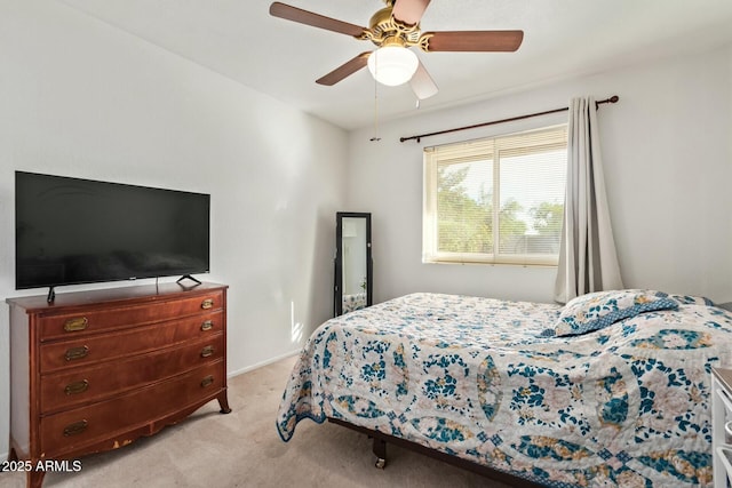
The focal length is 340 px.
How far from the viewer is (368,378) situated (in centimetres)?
188

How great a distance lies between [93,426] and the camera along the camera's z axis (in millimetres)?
1782

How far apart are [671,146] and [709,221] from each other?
0.61 meters

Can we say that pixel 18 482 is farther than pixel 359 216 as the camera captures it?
No

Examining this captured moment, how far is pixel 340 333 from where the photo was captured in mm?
2035

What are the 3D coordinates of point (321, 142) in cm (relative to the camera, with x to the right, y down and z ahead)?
(-52, -120, 405)

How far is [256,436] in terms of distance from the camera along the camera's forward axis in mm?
2148

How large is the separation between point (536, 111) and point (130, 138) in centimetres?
334

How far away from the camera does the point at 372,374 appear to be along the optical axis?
1875 mm

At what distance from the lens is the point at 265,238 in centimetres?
338

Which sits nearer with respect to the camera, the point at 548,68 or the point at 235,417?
the point at 235,417

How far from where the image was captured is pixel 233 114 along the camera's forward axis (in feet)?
10.1

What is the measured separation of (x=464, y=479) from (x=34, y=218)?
8.46 feet

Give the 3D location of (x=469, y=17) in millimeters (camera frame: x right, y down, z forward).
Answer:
(650, -1422, 2160)

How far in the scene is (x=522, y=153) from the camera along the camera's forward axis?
330 centimetres

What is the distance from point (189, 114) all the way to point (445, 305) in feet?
8.44

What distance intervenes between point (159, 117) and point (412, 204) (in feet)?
8.28

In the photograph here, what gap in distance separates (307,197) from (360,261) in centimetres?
97

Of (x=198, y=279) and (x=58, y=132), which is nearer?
(x=58, y=132)

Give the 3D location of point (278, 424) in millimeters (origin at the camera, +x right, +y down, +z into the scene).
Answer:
(-501, 1035, 1972)

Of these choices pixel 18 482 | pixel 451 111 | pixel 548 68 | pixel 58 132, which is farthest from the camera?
pixel 451 111

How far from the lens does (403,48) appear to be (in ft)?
5.52

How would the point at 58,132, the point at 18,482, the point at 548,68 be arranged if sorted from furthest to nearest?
the point at 548,68 > the point at 58,132 > the point at 18,482
